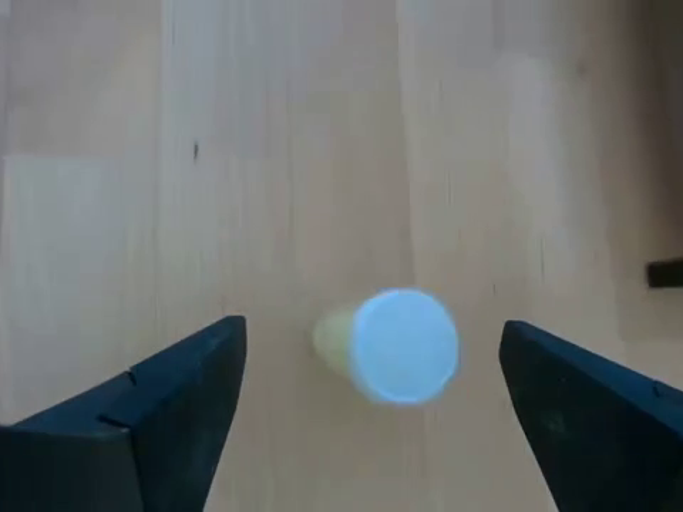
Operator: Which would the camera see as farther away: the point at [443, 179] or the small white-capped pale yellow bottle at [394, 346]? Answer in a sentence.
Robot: Of the point at [443, 179] and the small white-capped pale yellow bottle at [394, 346], the one with the larger depth is the point at [443, 179].
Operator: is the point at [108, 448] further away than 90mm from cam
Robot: No.
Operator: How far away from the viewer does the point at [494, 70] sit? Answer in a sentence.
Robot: The estimated depth of the point at [494, 70] from the camera is 201mm.
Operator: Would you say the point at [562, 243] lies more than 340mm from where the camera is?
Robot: No.
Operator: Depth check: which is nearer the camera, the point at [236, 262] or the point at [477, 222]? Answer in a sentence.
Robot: Out of the point at [236, 262] and the point at [477, 222], closest to the camera is the point at [236, 262].
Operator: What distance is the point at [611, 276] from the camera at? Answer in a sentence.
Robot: The distance from the camera to the point at [611, 276] is 202mm.
